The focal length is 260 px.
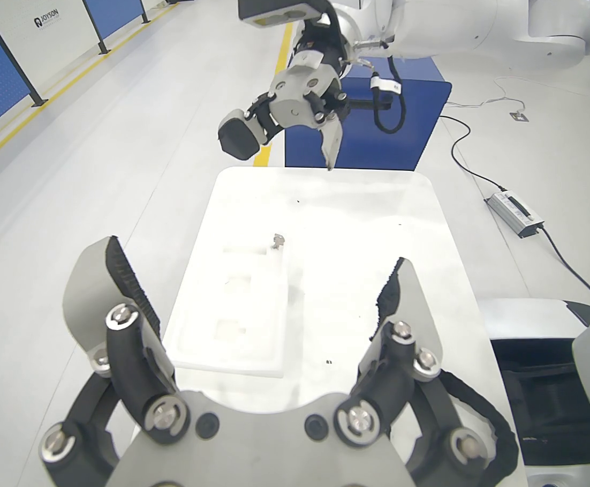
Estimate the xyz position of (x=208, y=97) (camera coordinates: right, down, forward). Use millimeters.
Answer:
(-788, -1347, 2256)

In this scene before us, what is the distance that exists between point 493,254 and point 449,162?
2.407 ft

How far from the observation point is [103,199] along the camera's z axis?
1.486 meters

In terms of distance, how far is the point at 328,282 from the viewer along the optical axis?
54.2cm

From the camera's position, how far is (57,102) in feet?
7.613

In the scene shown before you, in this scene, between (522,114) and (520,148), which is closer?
(520,148)

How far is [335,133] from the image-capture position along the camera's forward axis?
0.808ft

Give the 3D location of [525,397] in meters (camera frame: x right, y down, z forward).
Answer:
(0.629, 0.418, 0.704)

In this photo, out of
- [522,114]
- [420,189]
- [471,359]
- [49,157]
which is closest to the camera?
[471,359]

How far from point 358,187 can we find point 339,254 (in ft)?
0.764

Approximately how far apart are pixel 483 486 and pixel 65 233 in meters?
1.912

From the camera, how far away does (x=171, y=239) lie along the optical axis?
1309mm

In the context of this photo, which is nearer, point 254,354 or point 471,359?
point 254,354

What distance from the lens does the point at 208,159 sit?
1.719m

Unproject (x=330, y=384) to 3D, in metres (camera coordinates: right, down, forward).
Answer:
(0.059, 0.233, 0.423)

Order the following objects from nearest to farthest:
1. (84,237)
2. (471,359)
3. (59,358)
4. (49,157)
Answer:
(471,359) → (59,358) → (84,237) → (49,157)

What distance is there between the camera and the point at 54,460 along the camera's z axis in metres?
0.048

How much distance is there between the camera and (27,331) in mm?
973

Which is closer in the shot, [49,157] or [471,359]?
[471,359]

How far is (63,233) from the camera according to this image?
51.83 inches

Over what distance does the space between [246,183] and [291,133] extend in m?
0.205

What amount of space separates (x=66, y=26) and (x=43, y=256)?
10.595ft

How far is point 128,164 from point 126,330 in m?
2.069
